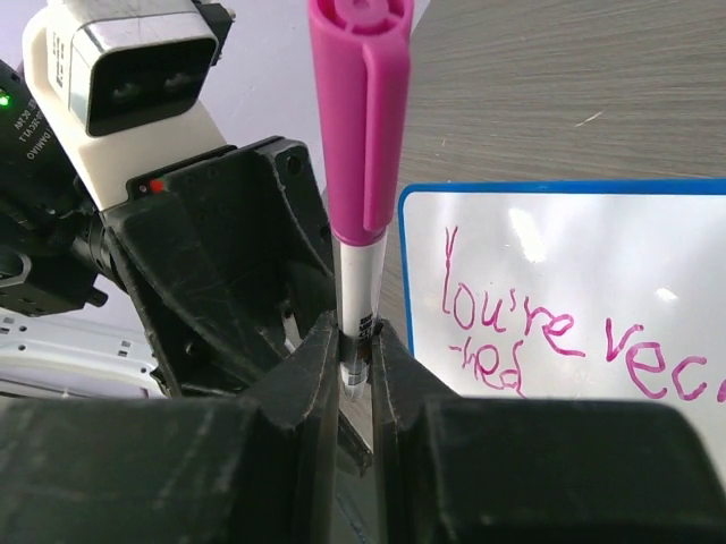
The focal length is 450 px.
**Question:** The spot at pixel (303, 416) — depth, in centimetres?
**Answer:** 6.6 cm

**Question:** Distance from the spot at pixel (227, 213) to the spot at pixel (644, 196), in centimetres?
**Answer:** 17.1 cm

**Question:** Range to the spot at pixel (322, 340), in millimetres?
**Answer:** 115 mm

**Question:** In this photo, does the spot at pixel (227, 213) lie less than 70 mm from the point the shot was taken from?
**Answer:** no

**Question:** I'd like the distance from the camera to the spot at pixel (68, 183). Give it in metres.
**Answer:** 0.189 m

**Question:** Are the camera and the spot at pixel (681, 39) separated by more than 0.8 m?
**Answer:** no

